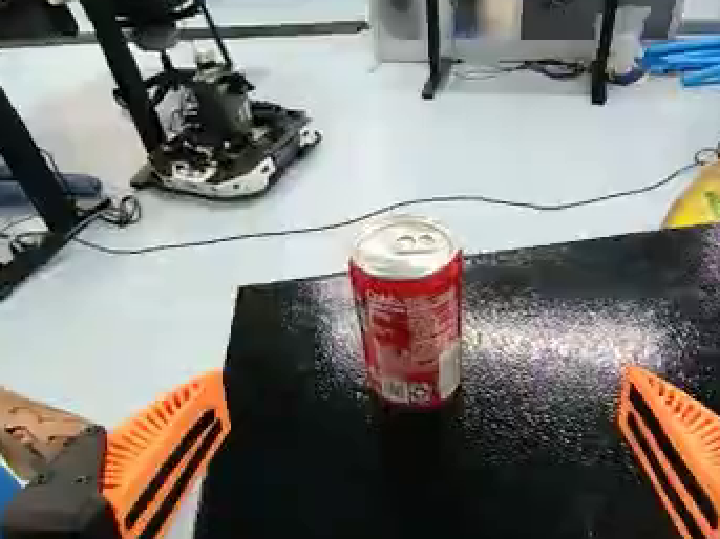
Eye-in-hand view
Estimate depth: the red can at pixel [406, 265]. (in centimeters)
24.2 centimeters
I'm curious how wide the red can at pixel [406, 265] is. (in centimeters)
5.4 centimeters
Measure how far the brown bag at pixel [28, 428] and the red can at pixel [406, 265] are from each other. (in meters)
1.004 meters
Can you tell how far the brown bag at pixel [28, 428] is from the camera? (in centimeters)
89.8 centimeters
